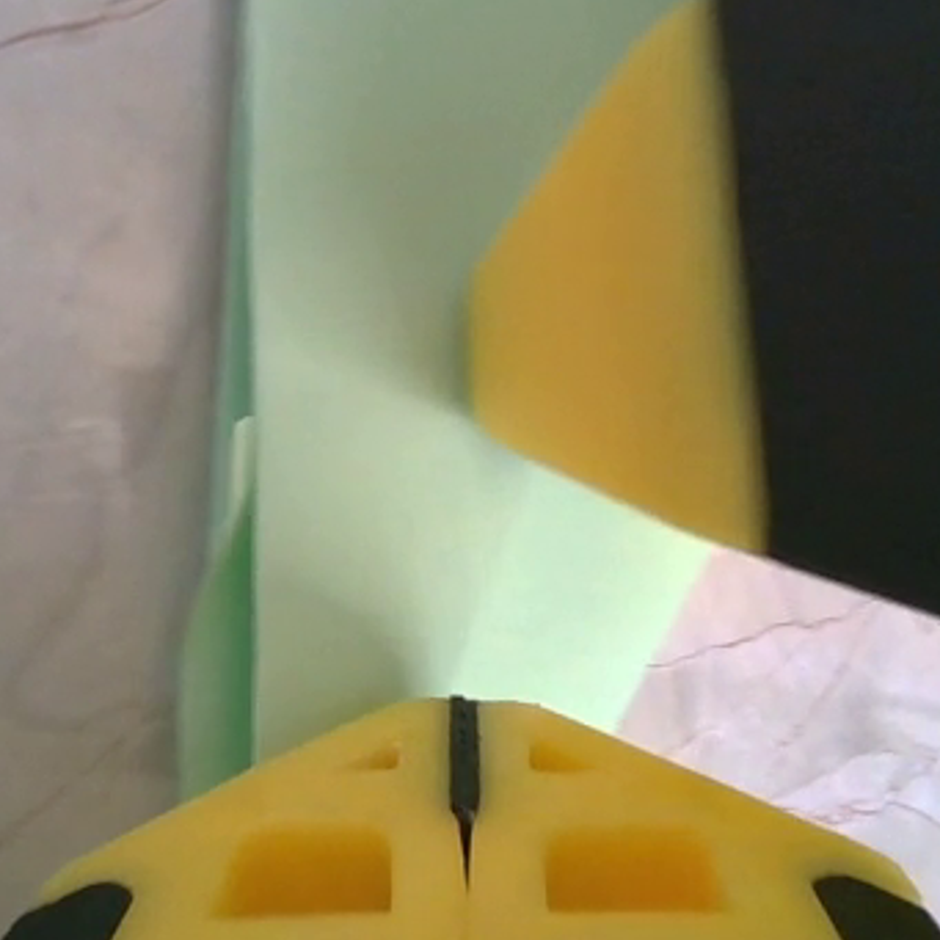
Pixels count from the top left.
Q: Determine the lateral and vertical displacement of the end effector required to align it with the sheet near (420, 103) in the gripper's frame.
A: Left by 0.004 metres and up by 0.048 metres.
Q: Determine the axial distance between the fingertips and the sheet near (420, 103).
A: Roughly 0.037 metres.
